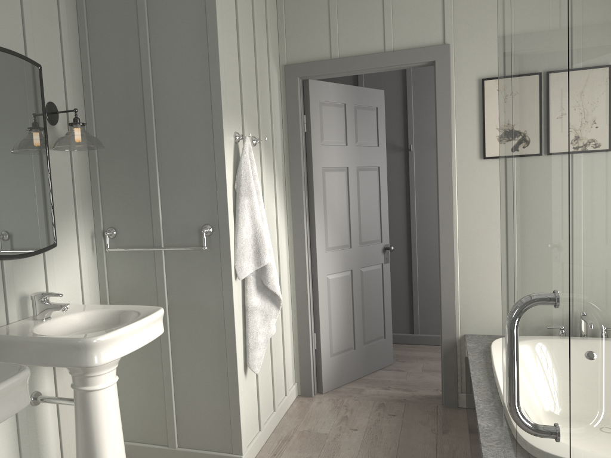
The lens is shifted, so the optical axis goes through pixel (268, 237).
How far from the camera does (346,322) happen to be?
3.73 m

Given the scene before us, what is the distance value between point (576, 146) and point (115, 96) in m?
2.38

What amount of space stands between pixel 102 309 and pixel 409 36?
92.2 inches

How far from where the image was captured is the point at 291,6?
3.36m

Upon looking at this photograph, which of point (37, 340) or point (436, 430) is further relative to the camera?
point (436, 430)

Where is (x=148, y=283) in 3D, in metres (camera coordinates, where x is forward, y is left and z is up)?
(2.70, 0.62, -0.24)

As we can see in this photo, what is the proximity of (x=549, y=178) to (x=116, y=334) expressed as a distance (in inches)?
63.1

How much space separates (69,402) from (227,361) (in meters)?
0.74

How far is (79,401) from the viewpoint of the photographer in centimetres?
216

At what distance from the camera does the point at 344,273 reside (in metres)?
3.71

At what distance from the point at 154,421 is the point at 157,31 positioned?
6.48ft

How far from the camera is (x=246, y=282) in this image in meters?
2.67

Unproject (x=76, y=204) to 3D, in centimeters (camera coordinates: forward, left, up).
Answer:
(261, 95, 16)

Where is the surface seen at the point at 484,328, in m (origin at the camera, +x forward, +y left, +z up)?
(3.18, -1.30, -0.55)

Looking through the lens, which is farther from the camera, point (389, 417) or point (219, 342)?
point (389, 417)

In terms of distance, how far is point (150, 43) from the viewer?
257 cm

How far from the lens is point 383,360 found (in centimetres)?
403

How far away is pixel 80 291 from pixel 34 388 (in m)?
0.51

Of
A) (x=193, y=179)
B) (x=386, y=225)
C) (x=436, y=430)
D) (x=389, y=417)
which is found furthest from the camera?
(x=386, y=225)

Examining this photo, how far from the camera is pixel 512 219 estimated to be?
1272 mm

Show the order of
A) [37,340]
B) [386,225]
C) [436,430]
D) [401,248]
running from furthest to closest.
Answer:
1. [401,248]
2. [386,225]
3. [436,430]
4. [37,340]

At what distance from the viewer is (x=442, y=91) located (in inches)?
122

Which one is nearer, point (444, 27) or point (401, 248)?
point (444, 27)
